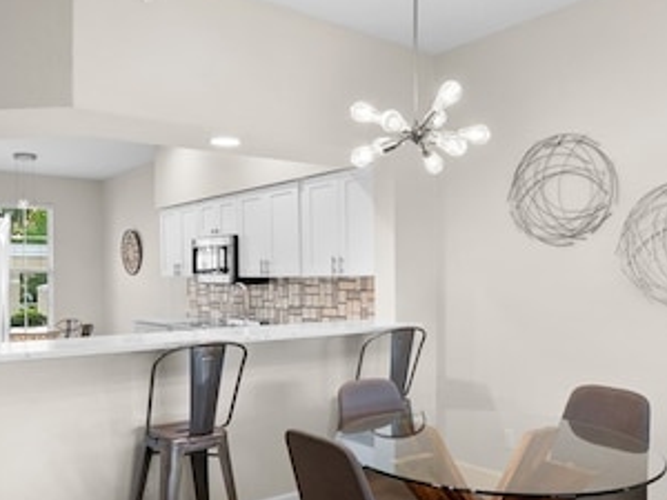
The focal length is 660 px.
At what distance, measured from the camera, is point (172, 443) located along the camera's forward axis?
2890mm

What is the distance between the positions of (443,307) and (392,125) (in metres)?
2.11

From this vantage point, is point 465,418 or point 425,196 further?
point 425,196

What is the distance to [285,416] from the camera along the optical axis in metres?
3.74

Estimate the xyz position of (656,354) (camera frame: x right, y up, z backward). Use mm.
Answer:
(1603, -525, -3332)

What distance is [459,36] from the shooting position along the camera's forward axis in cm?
417

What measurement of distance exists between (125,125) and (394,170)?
172 centimetres

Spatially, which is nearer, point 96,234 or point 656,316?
point 656,316

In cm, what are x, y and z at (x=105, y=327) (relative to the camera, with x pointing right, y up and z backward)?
(-314, -108, -895)

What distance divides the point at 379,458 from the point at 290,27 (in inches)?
98.3

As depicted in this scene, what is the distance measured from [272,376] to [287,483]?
0.64 meters

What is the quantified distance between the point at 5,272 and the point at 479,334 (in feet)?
11.5

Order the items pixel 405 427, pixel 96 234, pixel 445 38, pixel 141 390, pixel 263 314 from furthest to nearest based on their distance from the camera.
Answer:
1. pixel 96 234
2. pixel 263 314
3. pixel 445 38
4. pixel 141 390
5. pixel 405 427

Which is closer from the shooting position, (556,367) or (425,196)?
(556,367)

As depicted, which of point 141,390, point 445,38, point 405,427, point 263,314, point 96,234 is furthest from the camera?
point 96,234

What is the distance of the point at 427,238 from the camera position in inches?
172

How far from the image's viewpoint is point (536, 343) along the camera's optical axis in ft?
12.5

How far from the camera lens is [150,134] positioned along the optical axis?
3.54 metres

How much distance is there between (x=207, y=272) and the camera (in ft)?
20.7

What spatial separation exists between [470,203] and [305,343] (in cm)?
137

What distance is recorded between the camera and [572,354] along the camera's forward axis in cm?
366

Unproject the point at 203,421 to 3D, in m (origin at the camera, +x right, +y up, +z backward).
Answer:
(-0.60, -0.79, -2.99)

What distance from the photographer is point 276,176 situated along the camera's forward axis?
217 inches
